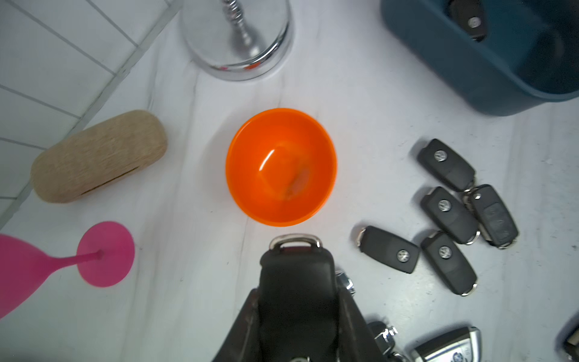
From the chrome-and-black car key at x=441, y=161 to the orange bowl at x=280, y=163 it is 0.186 meters.
